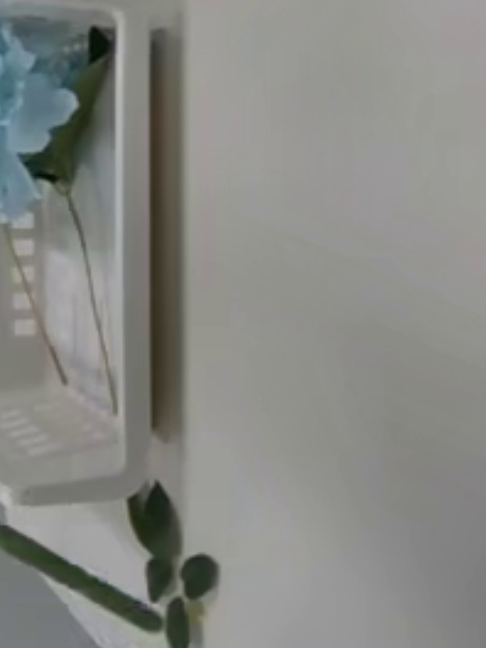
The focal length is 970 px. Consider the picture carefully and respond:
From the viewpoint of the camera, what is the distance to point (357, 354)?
508 millimetres

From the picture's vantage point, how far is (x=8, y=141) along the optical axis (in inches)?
26.98

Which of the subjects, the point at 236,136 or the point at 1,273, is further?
the point at 1,273

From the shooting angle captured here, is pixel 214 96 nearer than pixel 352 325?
No

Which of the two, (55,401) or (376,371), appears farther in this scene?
(55,401)

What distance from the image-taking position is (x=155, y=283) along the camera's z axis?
716 millimetres

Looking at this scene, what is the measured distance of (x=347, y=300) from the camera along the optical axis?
1.679 feet

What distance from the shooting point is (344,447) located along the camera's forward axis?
527 millimetres

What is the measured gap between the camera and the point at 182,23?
64.6 centimetres

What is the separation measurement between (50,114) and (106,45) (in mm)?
74

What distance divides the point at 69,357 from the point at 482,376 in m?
0.51

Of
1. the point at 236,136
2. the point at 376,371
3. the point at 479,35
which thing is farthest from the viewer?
the point at 236,136

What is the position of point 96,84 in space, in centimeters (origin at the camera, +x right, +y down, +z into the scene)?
(-11.3, -18.6, 72.9)

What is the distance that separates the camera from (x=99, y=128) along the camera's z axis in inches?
29.49

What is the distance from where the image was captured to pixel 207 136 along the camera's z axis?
0.63 metres

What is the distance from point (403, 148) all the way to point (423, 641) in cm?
23.6

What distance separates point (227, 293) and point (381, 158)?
178 millimetres

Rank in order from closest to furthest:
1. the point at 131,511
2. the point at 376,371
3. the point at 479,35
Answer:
the point at 479,35
the point at 376,371
the point at 131,511

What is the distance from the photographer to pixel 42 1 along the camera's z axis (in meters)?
0.62

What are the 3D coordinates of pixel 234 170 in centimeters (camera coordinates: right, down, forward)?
(-0.6, -9.7, 59.9)

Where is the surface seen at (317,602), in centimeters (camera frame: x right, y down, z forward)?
(4.1, 15.4, 56.3)

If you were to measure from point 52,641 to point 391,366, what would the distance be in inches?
99.76

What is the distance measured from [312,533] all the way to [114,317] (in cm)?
27.8
